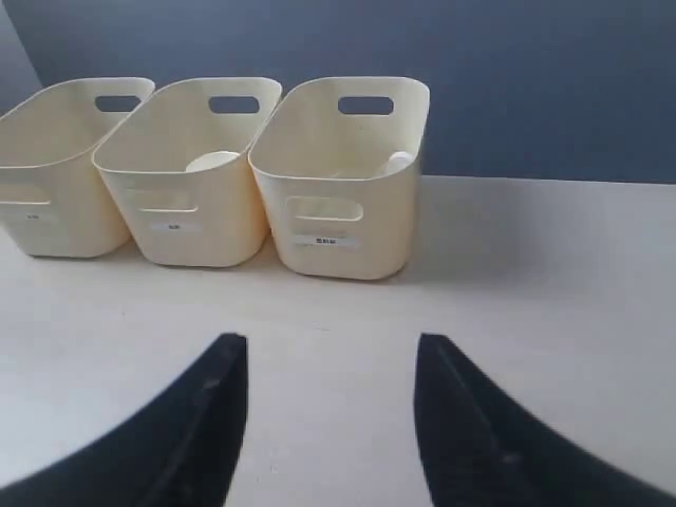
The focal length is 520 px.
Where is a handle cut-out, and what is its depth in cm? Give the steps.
Location: (224, 105)
Edge pixels: (209, 105), (259, 105)
Apparent size = 259 - 209 = 50 px
Real size: about 7.5 cm
Depth = focal length * real size / apparent size = 520 * 7.5 / 50 = 78.0 cm
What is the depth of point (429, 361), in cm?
10.5
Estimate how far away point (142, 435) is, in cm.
7.5
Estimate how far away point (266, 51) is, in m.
0.99
